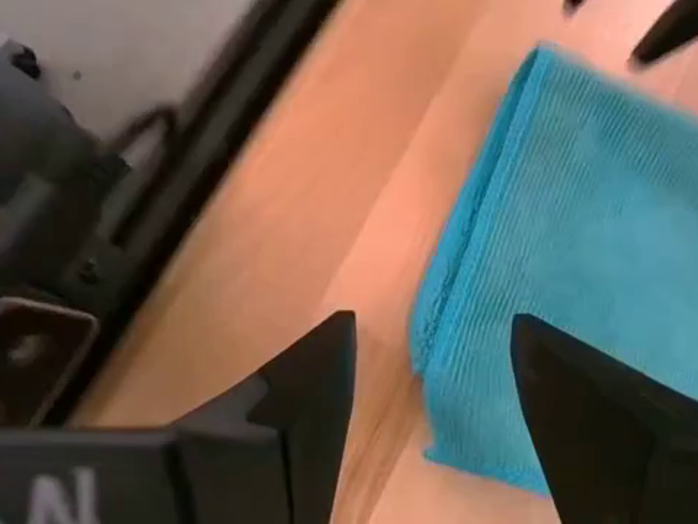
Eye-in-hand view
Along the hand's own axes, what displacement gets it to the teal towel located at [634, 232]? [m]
Right 0.081 meters, up 0.004 meters, forward 0.075 meters.

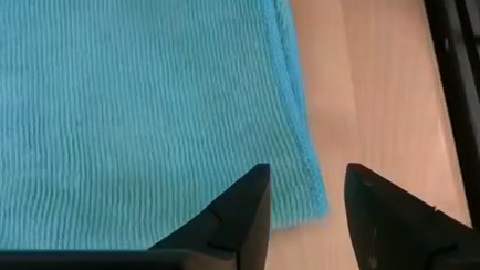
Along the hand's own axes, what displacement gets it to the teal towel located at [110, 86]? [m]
Left 0.082 meters, up 0.018 meters, forward 0.055 meters.

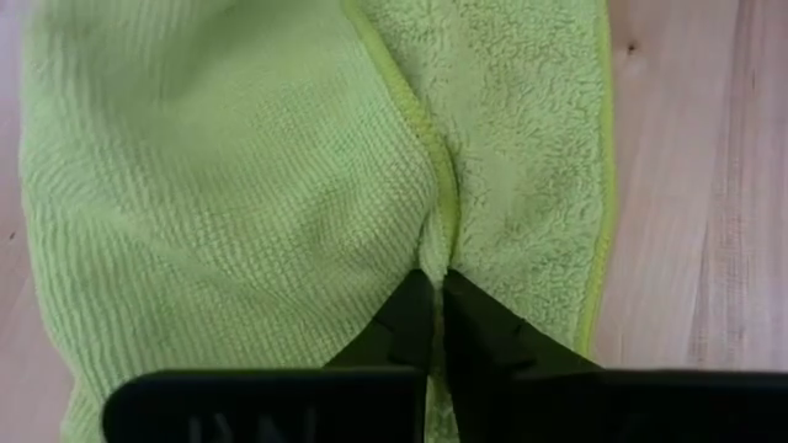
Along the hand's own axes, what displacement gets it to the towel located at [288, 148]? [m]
Left 0.041 meters, up 0.037 meters, forward 0.018 meters.

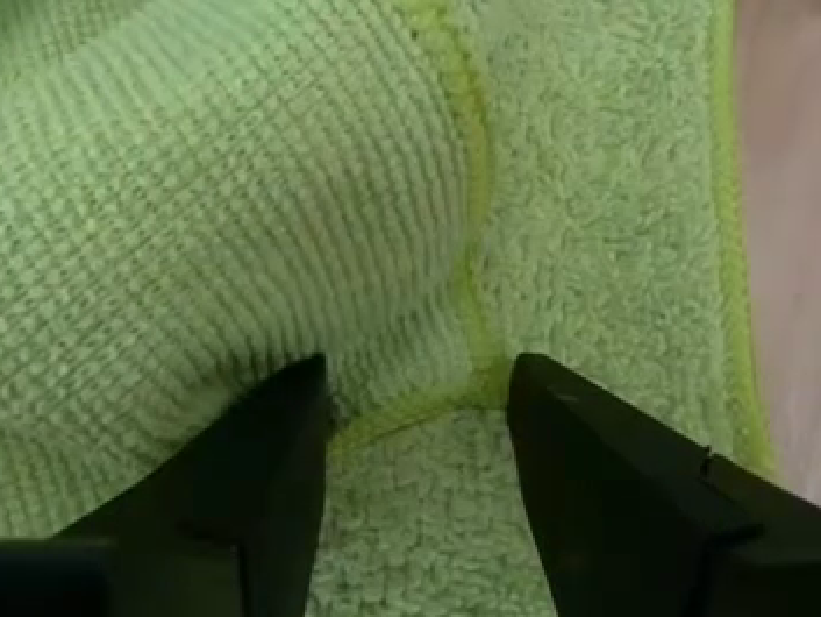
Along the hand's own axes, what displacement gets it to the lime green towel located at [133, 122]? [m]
Left 0.034 meters, up 0.042 meters, back 0.012 meters.

